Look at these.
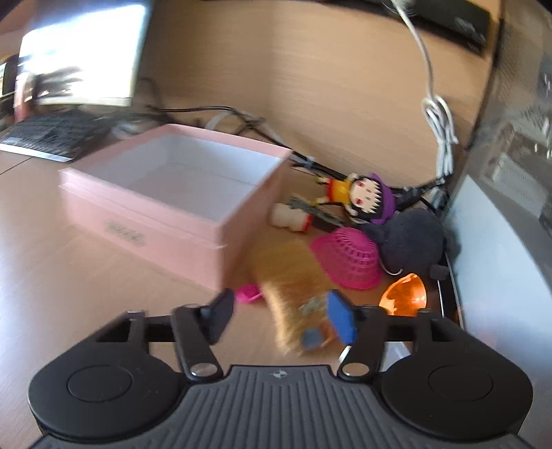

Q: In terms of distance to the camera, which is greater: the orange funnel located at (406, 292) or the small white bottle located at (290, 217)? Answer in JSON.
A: {"result": "small white bottle"}
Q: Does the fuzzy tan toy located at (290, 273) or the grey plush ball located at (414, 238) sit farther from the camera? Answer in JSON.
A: {"result": "grey plush ball"}
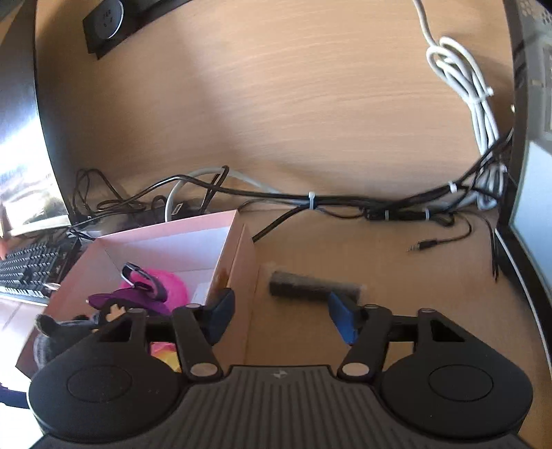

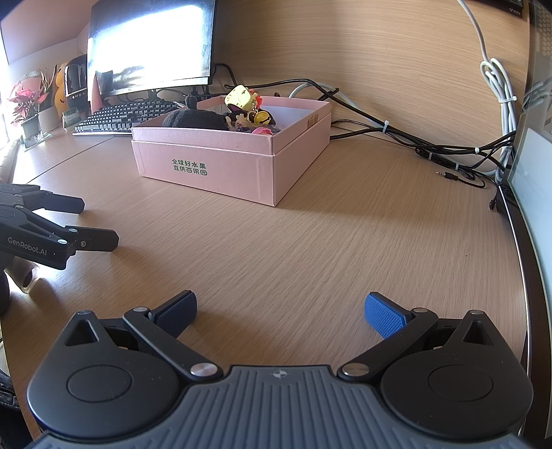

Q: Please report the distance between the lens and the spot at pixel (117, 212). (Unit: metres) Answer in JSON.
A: {"result_m": 0.230}
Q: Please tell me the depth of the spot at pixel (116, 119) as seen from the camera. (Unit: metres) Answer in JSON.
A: {"result_m": 0.461}
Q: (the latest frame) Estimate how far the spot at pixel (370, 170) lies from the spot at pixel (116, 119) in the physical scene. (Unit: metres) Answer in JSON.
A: {"result_m": 0.549}
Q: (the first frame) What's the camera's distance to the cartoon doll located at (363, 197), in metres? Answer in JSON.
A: {"result_m": 0.271}
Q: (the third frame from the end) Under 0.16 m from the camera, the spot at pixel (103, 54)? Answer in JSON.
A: {"result": false}
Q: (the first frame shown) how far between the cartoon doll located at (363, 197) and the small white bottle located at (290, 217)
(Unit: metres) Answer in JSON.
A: {"result_m": 0.083}
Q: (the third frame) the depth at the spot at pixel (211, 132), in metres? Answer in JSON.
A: {"result_m": 0.213}
